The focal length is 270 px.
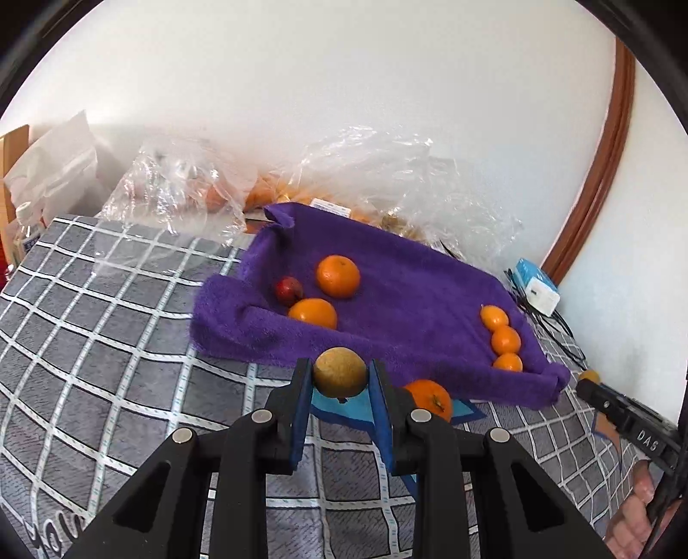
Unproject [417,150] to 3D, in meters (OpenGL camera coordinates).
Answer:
(0.110, 0.213, -0.325)

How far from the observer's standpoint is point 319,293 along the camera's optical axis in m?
0.241

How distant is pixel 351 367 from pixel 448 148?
1.518 feet

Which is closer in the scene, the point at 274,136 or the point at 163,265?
the point at 163,265

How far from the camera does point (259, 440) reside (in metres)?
0.068

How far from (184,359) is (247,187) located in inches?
8.58

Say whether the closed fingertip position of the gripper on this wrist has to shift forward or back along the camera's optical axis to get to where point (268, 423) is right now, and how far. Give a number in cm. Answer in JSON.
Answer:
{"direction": "back", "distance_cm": 5.7}

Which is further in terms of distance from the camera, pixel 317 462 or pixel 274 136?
pixel 274 136

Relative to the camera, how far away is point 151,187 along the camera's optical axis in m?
0.219

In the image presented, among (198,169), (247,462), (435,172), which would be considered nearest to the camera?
(247,462)

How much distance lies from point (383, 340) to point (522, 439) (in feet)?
0.564

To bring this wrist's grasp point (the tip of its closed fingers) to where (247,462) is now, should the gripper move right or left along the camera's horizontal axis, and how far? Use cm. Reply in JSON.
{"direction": "left", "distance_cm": 2.4}

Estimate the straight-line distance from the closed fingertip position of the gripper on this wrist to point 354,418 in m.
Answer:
0.055

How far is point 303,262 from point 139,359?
18.6 cm

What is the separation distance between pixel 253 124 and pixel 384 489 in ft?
1.598

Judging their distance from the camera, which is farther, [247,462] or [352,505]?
[352,505]

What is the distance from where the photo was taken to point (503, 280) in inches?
18.45

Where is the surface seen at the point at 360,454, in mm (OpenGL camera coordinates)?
(12, -96, -142)

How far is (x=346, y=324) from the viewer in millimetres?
223

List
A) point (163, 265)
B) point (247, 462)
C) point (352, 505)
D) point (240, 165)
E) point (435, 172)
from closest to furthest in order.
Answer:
point (247, 462)
point (352, 505)
point (163, 265)
point (240, 165)
point (435, 172)

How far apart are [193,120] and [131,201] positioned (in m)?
0.235

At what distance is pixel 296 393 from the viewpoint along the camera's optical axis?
0.090m

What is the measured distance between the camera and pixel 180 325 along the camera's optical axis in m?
0.165

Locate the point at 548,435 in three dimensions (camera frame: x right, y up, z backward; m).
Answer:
(0.221, -0.146, -0.188)

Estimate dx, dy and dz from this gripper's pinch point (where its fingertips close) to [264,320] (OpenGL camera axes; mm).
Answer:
(-45, 22, -23)

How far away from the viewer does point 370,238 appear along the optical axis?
32.9 cm

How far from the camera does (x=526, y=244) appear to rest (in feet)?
1.788
